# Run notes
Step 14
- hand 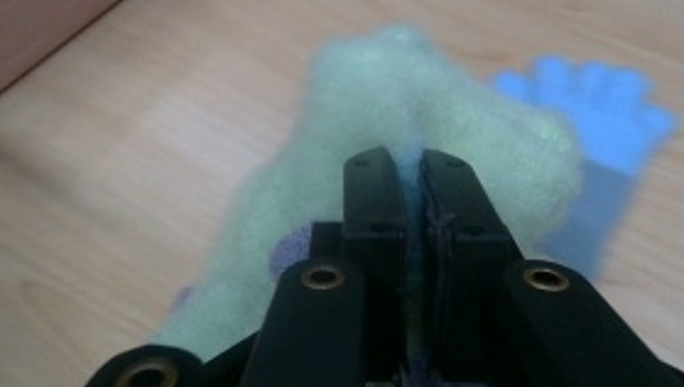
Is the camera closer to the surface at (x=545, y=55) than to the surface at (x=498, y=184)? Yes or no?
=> No.
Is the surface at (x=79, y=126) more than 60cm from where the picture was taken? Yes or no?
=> No.
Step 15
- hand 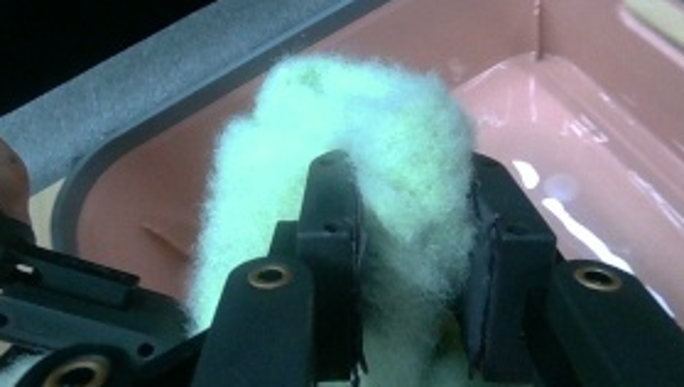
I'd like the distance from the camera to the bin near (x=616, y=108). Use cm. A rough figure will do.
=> 26cm.
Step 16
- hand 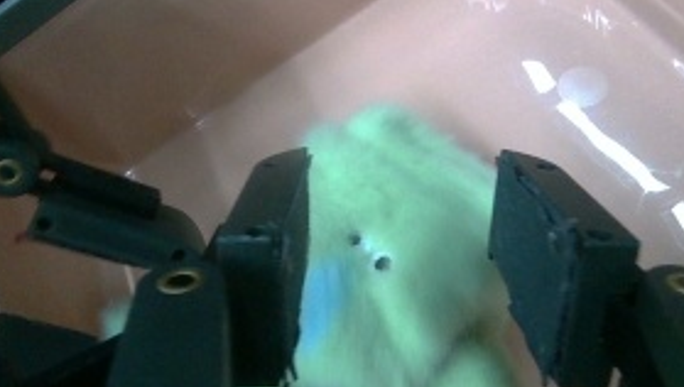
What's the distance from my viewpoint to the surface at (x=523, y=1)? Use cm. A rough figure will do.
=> 20cm.
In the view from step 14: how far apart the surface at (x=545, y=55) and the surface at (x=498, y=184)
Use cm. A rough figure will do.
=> 19cm.
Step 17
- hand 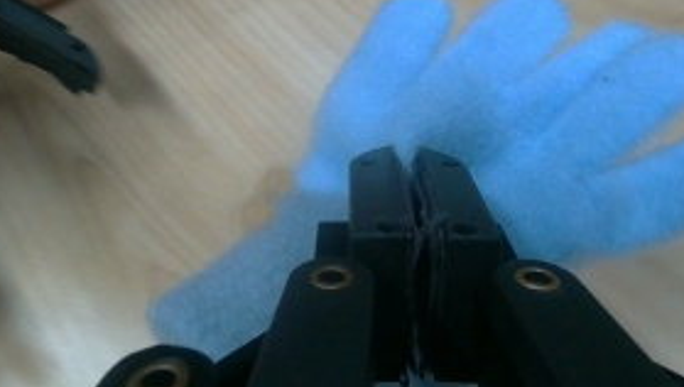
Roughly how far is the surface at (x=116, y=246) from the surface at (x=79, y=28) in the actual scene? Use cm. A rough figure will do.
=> 11cm.
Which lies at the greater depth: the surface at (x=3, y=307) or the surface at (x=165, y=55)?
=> The surface at (x=165, y=55).
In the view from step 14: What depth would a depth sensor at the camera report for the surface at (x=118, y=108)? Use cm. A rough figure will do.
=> 26cm.
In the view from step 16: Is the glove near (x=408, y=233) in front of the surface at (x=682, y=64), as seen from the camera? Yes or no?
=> Yes.
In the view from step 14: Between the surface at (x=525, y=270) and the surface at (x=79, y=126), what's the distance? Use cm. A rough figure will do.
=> 24cm.
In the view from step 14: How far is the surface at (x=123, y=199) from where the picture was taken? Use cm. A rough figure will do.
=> 24cm.
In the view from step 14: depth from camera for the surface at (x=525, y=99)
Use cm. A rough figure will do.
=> 26cm.
